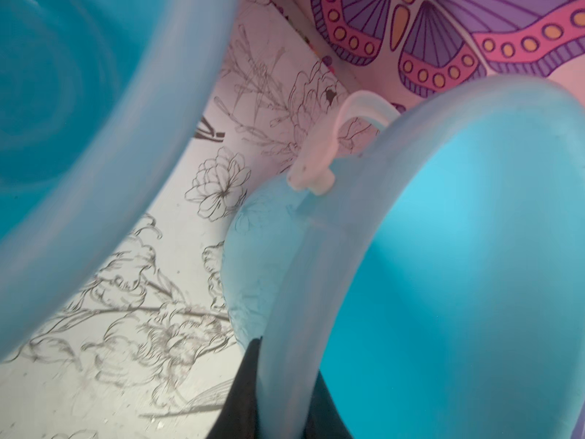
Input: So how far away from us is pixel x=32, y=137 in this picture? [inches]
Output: Roughly 6.2 in from the viewpoint.
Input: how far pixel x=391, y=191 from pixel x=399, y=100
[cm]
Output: I'd say 30.7 cm.
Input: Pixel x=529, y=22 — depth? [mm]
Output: I'd say 197 mm.
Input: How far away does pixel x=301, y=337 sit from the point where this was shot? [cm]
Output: 6.1 cm from the camera.
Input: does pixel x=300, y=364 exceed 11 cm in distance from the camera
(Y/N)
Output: N.
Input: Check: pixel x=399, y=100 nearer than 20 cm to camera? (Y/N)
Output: N.
